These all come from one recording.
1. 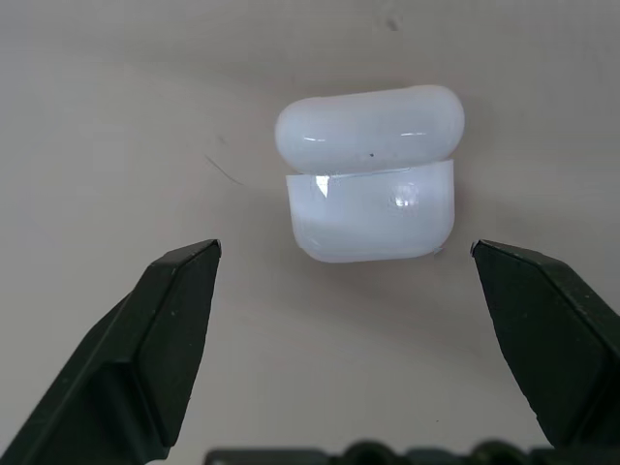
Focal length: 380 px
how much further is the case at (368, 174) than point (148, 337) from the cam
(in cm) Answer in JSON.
{"estimate_cm": 4.3}

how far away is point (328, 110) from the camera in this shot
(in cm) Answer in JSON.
{"estimate_cm": 10.1}

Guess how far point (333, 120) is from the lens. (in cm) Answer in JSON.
{"estimate_cm": 10.0}

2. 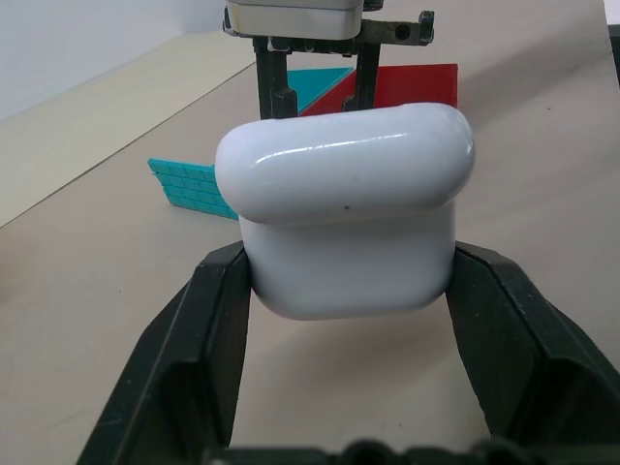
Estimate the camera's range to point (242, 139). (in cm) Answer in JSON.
{"estimate_cm": 7.2}

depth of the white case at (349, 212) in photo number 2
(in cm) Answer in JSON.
{"estimate_cm": 7.3}

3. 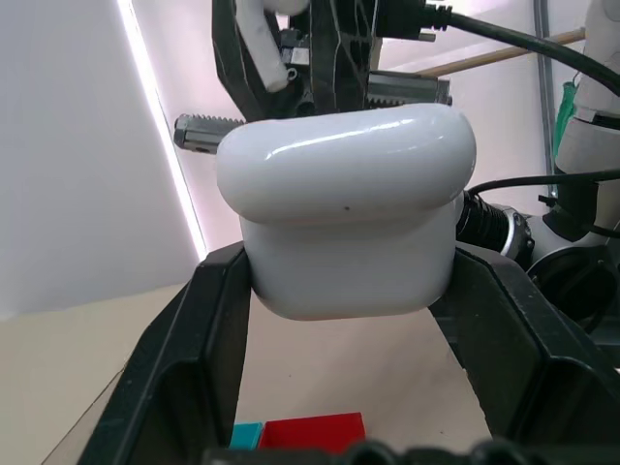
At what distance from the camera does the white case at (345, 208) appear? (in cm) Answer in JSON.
{"estimate_cm": 7.3}

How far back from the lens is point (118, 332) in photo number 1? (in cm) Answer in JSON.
{"estimate_cm": 6.2}

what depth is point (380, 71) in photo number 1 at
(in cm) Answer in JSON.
{"estimate_cm": 11.2}

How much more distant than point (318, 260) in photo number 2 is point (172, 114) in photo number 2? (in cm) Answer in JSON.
{"estimate_cm": 31.0}

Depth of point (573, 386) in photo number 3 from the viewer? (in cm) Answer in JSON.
{"estimate_cm": 5.8}

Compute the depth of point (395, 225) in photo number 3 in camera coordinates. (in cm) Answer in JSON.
{"estimate_cm": 8.2}

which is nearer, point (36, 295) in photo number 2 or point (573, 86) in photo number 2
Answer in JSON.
{"estimate": "point (36, 295) in photo number 2"}

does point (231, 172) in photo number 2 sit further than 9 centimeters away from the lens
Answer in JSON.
{"estimate": false}

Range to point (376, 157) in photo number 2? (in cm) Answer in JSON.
{"estimate_cm": 6.8}

